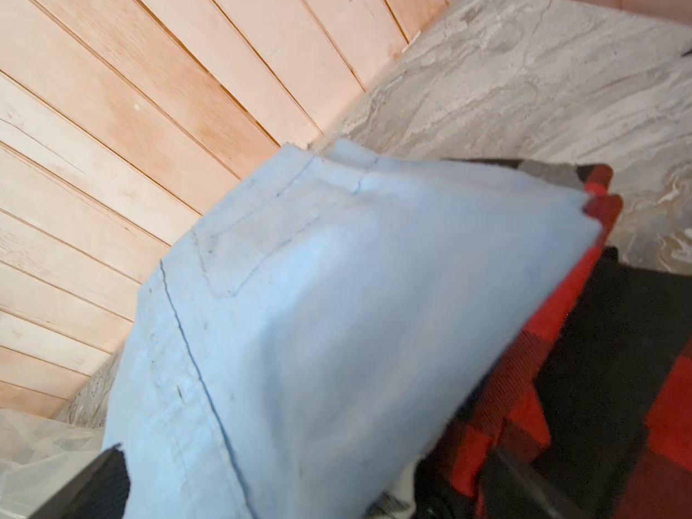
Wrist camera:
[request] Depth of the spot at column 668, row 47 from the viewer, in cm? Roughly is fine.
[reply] Approximately 24 centimeters.
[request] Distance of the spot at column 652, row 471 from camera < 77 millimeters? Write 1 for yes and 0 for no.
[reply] 0
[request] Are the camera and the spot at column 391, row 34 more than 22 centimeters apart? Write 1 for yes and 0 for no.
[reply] 1
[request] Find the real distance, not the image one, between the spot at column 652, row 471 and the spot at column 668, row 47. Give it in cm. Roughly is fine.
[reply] Approximately 23 centimeters.
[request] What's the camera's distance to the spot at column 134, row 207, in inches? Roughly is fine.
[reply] Approximately 18 inches.
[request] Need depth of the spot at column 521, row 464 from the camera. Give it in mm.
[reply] Approximately 92 millimeters.
